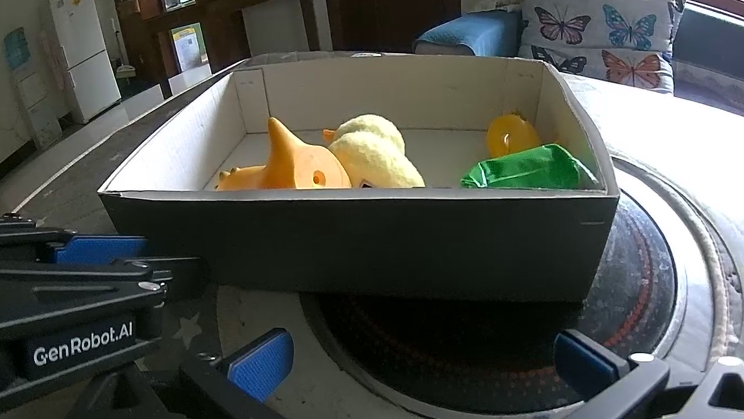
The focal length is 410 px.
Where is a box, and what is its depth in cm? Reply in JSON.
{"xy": [443, 239], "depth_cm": 17.6}
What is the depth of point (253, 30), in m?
2.481
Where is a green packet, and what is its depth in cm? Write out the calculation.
Location: (548, 166)
Opposite edges: (476, 165), (585, 167)
Size in pixels = sqrt((585 - 476)^2 + (167 - 165)^2) = 109 px
True size: about 5.1 cm
Distance = focal length * true size / size in pixels = 410 * 5.1 / 109 = 19.2 cm
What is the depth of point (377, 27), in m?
2.283
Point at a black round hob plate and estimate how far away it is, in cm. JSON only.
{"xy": [470, 357], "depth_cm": 18.5}
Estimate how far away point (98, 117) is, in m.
2.985
